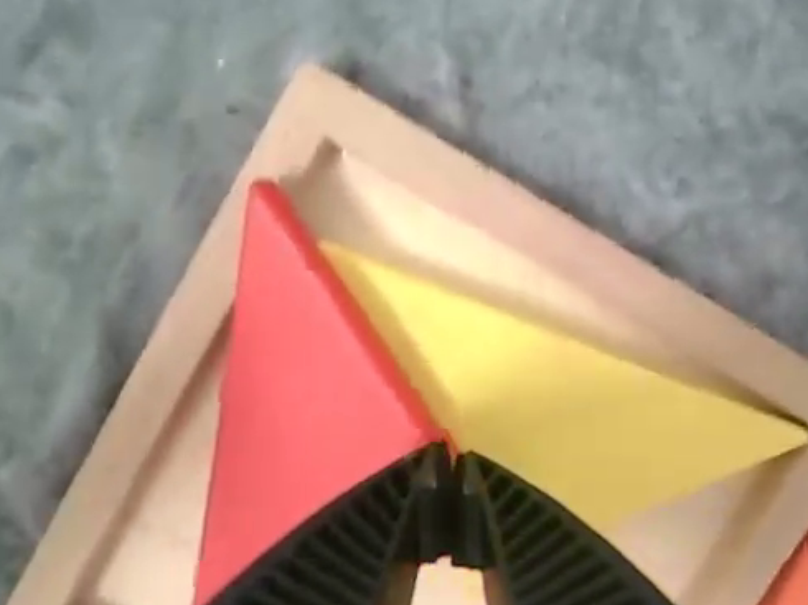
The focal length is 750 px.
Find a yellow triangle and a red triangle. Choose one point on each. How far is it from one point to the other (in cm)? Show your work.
Yellow triangle: pixel (615, 439), depth ~ 13.7 cm
Red triangle: pixel (322, 411), depth ~ 13.2 cm
Offset across the image ~ 5.3 cm
Depth offset = 13.7 - 13.2 = 0.5 cm
Distance = sqrt(offset across the image**2 + depth offset**2) = sqrt(5.3**2 + 0.5**2) = 5.3 cm
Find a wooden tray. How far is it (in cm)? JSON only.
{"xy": [378, 185], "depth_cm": 13.6}
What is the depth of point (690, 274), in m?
0.14
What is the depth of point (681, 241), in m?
0.14
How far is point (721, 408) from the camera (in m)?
0.14
